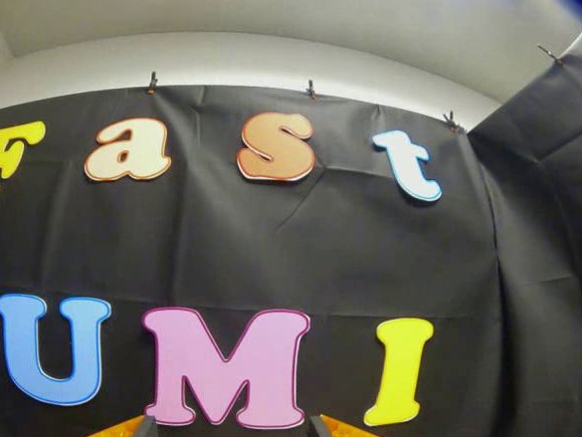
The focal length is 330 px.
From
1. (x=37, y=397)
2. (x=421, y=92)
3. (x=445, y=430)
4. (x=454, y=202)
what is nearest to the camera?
(x=37, y=397)

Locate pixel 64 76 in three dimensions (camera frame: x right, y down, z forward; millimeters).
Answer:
(-758, -664, 837)

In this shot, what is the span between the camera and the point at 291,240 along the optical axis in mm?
715

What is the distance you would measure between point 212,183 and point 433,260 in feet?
1.97

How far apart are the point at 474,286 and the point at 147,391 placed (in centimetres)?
90.1

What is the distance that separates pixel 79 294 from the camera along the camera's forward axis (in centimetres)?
57.5

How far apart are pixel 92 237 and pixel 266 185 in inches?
17.27

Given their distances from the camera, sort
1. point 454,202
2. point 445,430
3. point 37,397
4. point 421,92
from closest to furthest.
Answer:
point 37,397
point 445,430
point 454,202
point 421,92

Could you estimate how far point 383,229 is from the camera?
774 mm

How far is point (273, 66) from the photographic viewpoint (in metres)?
1.04

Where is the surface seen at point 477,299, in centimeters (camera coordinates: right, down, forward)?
(54.4, 21.7, 76.8)

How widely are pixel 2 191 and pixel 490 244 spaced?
1.42 m

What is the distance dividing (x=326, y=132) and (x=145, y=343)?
77.9 centimetres

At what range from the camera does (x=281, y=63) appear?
1060 mm

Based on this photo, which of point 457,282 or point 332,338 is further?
point 457,282

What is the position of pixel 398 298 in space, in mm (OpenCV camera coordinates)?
(266, 202, 714)

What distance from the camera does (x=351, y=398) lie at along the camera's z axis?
0.61m

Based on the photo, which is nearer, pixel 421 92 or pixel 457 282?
pixel 457 282

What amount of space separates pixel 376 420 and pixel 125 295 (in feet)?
2.26

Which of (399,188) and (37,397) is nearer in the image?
(37,397)

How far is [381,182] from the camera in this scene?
831 millimetres

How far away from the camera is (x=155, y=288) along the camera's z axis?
61.6cm

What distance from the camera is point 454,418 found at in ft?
2.08
